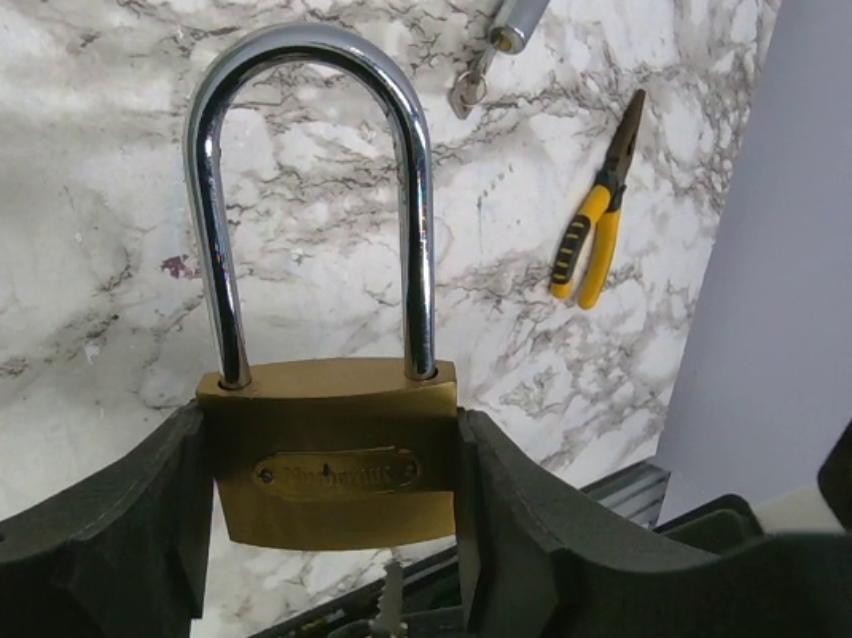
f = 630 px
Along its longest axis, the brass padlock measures 113 mm.
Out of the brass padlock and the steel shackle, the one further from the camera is the brass padlock.
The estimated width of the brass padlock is 47 mm.
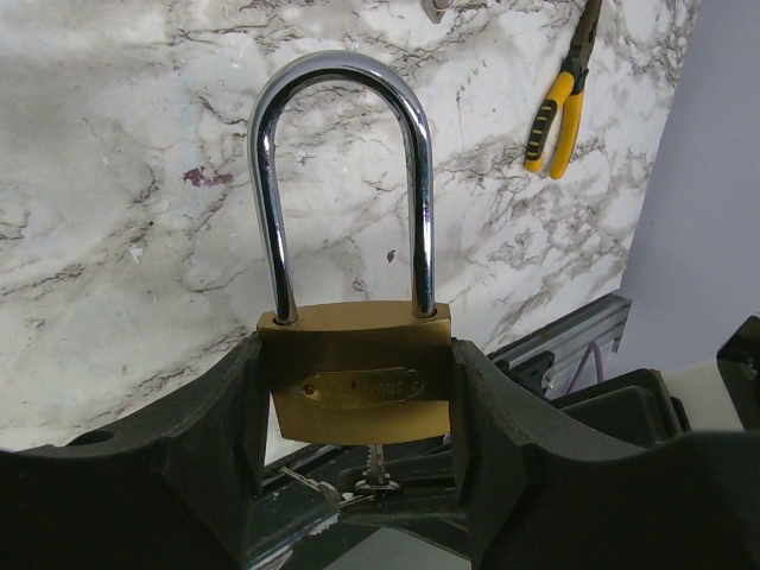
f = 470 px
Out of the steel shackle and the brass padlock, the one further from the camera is the brass padlock.
